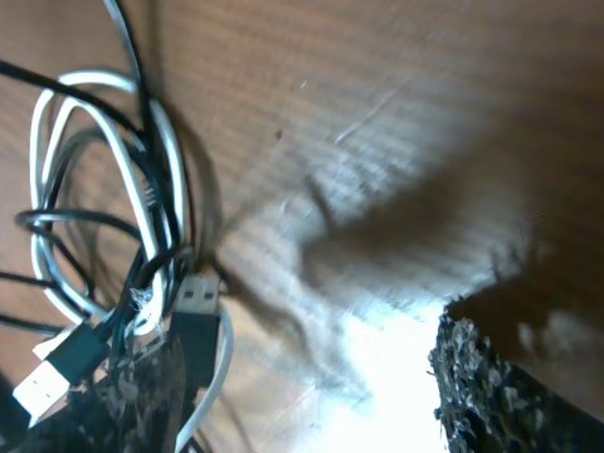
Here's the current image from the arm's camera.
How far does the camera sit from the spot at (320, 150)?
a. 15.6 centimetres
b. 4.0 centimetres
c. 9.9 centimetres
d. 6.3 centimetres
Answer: c. 9.9 centimetres
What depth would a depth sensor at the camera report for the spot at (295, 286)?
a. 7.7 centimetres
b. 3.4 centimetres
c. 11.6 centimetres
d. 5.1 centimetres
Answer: c. 11.6 centimetres
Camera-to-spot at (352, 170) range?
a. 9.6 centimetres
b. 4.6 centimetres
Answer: a. 9.6 centimetres
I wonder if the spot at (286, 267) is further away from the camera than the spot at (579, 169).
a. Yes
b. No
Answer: a. Yes
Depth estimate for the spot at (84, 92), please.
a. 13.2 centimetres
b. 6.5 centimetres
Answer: a. 13.2 centimetres
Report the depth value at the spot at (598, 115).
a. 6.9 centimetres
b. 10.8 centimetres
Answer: a. 6.9 centimetres
